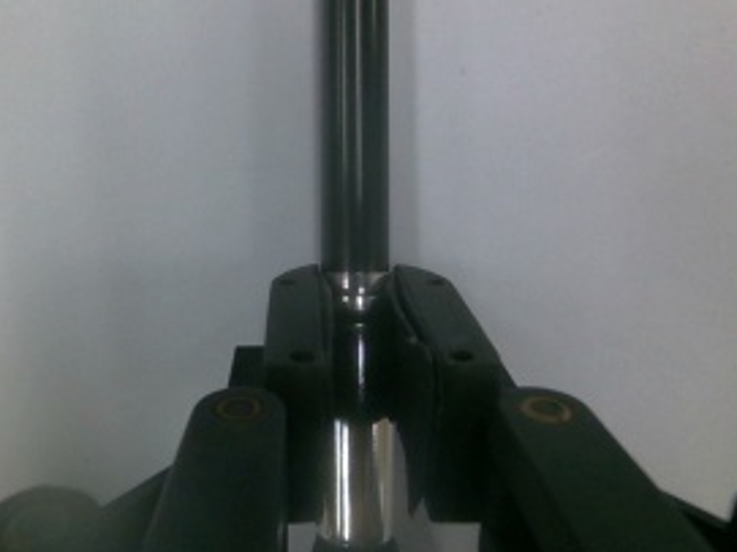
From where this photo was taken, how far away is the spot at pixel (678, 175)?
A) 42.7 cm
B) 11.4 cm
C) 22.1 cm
B) 11.4 cm
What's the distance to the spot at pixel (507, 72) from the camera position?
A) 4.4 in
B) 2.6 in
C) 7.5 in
A) 4.4 in
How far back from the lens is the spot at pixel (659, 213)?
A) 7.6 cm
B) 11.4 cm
B) 11.4 cm
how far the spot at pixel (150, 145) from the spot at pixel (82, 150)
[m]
0.014 m.
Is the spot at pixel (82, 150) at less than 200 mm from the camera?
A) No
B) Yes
B) Yes
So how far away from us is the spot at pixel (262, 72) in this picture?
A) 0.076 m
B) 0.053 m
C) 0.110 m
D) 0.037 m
C) 0.110 m
